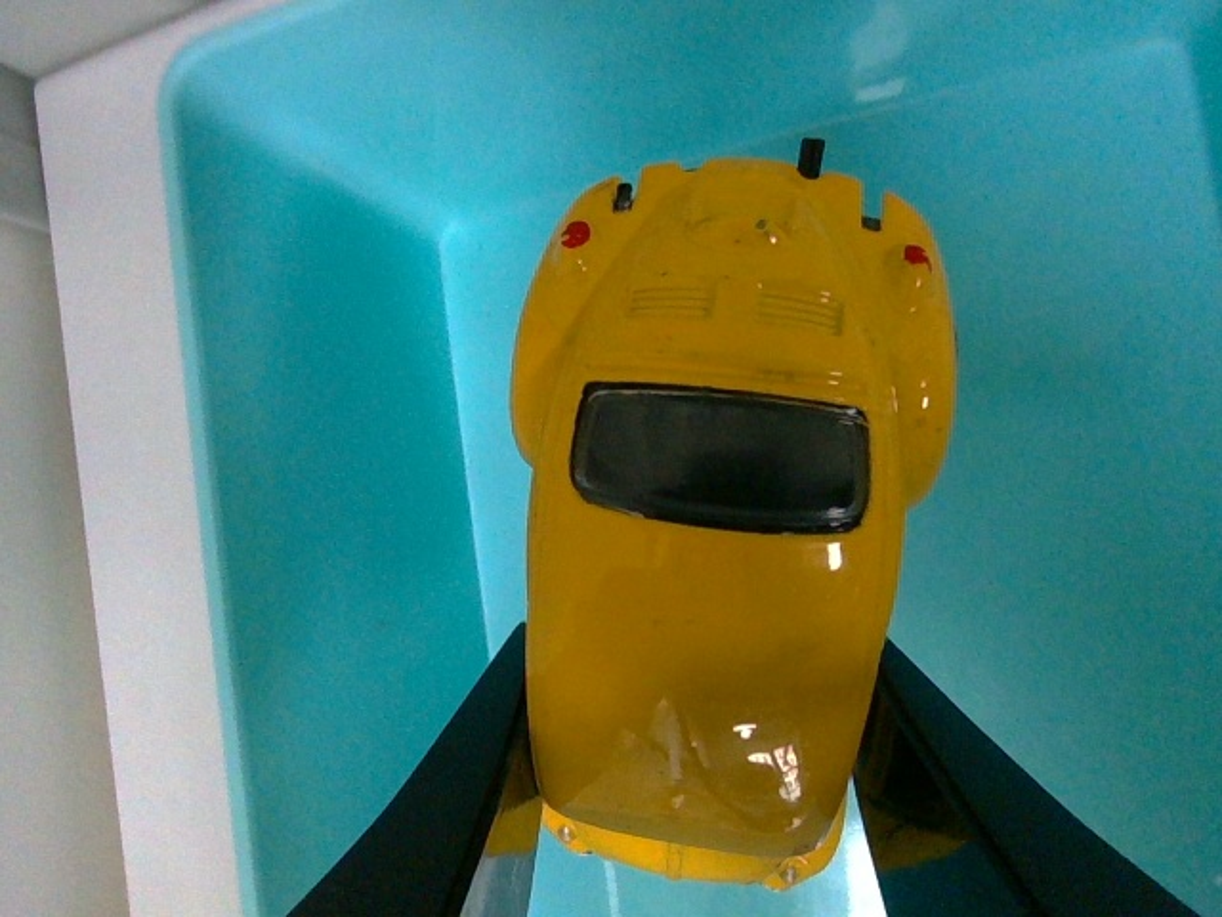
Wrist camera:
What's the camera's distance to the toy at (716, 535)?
about 6.9 centimetres
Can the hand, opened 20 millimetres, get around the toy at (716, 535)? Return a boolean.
false
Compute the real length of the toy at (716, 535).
about 7.6 centimetres
